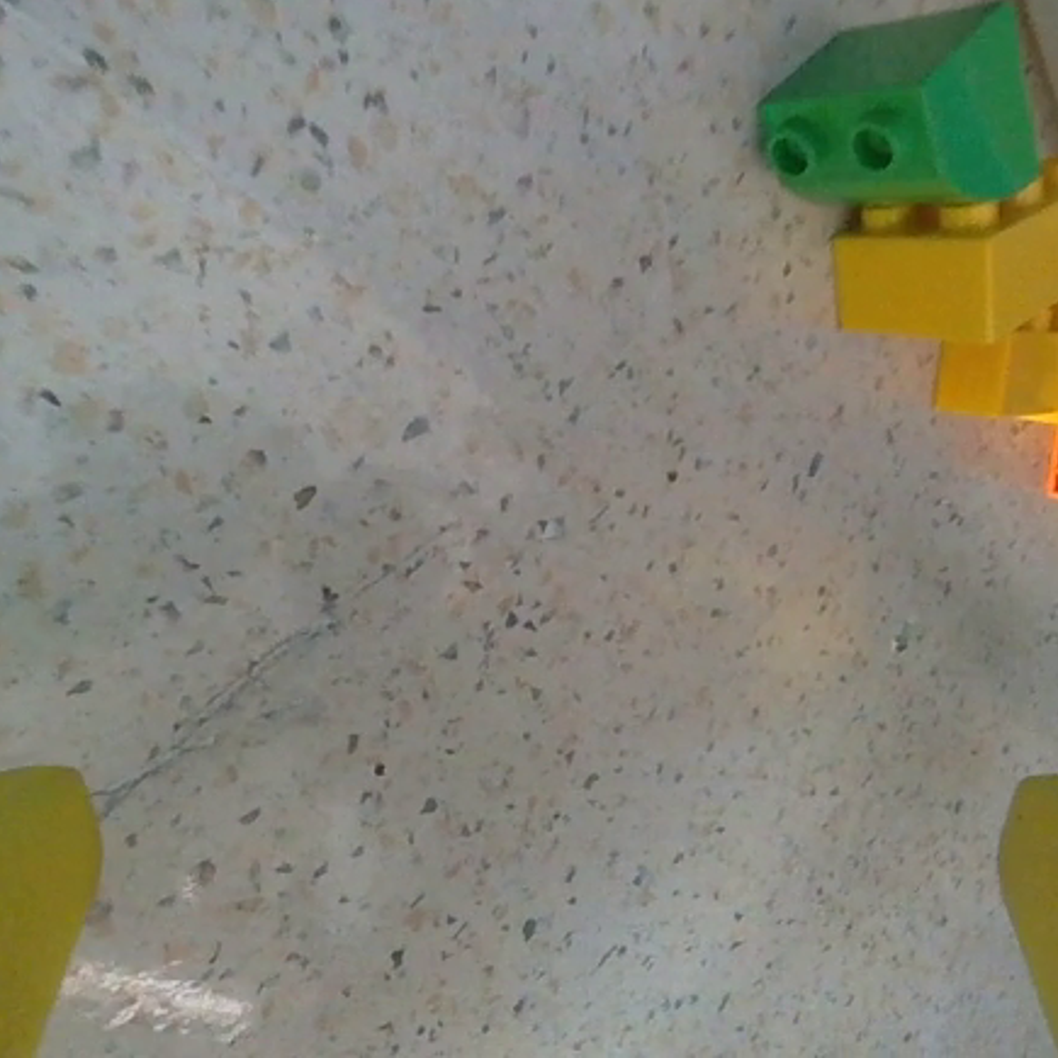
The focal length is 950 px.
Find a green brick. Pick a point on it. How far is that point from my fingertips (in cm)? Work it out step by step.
Where the fingertips would meet: at (545, 820), depth ≈ 9.3 cm
Green brick: at (910, 105), depth ≈ 14.3 cm
Forward = object depth - fingertip depth = 14.3 - 9.3 = 5.0 cm
Right of the fingertips ≈ 5.6 cm
Down from the fingertips ≈ -9.0 cm
Distance = √(forward² + right² + down²) = √(5.0² + 5.6² + (-9.0)²) = 11.7 cm
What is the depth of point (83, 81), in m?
0.102
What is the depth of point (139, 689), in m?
0.119
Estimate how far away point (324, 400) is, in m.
0.126
